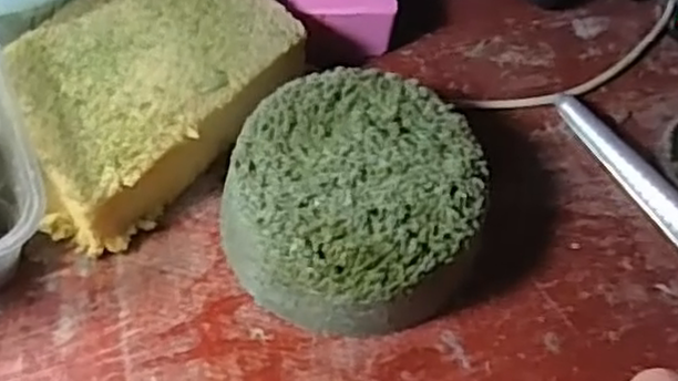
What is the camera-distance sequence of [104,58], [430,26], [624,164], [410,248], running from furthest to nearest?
[430,26], [624,164], [104,58], [410,248]

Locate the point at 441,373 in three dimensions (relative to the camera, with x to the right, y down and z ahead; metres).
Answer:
(0.040, 0.072, 0.318)

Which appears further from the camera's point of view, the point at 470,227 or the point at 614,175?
the point at 614,175

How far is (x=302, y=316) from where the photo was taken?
31.2cm

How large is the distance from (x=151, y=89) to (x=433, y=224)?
0.128 m

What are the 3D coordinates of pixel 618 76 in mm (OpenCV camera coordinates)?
(141, -58, 404)

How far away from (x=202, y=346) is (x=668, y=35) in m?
0.294

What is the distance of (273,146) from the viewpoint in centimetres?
31.4

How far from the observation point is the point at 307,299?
0.305 metres

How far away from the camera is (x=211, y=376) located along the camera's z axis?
1.004 ft

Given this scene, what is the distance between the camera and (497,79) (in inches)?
15.66

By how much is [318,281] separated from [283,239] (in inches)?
0.81

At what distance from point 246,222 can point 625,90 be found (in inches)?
8.39

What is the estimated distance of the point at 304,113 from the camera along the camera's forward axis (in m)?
0.323

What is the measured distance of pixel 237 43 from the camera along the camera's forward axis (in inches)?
13.23

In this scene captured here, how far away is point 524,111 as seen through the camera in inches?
15.12

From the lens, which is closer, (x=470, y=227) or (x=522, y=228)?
(x=470, y=227)

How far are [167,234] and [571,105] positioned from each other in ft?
0.651

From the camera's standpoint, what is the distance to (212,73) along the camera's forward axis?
32.8 cm

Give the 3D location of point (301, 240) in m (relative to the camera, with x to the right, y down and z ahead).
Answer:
(-0.014, 0.019, 0.294)

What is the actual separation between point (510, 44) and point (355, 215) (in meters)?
0.162

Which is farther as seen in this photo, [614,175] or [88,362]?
[614,175]

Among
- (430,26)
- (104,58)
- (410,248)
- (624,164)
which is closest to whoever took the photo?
(410,248)
